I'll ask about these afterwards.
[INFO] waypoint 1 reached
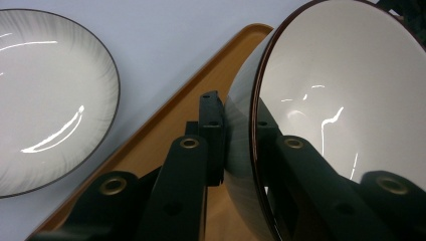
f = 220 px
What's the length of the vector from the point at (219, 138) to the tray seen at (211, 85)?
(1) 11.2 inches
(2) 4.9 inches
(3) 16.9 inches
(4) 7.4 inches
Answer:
4
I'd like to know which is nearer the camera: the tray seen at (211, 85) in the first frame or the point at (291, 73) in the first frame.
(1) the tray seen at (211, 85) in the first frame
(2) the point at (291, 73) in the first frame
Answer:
2
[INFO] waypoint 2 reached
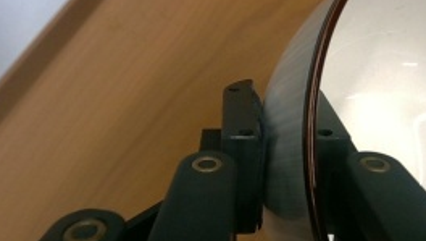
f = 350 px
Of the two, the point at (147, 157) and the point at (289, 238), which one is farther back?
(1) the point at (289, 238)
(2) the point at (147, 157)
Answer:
2
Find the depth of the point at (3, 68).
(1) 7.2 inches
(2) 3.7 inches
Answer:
1
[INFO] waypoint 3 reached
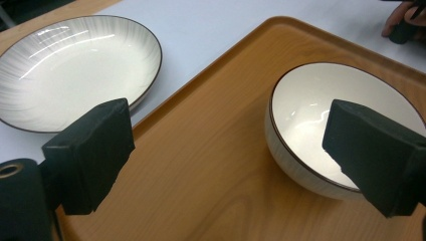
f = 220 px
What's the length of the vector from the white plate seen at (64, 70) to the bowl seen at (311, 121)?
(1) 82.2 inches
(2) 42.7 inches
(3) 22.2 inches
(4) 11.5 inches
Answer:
4
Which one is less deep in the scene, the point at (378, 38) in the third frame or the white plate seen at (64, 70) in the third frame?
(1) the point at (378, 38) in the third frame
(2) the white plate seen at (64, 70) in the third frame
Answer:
2
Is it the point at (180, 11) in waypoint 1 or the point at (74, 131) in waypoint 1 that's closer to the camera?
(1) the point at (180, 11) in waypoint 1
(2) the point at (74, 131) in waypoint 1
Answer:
2
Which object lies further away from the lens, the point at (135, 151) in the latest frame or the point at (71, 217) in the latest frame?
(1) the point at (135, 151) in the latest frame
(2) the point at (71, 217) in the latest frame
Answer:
1
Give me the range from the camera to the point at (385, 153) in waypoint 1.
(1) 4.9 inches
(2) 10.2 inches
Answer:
1
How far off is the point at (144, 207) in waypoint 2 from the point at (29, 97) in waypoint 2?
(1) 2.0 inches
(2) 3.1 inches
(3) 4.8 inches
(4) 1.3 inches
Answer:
2
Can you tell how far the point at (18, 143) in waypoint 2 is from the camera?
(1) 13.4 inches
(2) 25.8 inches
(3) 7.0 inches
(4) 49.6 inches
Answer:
3
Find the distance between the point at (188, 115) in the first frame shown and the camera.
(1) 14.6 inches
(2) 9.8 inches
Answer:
2
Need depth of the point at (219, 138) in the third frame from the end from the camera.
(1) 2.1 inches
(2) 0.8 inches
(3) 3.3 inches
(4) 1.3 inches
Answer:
3
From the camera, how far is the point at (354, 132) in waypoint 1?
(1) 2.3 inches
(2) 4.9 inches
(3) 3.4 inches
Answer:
2
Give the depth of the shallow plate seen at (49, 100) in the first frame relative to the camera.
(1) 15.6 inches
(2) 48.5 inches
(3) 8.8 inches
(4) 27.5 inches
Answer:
3
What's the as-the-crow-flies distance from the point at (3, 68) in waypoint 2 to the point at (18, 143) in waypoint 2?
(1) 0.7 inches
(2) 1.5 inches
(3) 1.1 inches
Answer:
2
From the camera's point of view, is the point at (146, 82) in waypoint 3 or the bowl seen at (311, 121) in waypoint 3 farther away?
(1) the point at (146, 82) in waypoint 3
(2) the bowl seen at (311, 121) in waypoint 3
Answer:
1
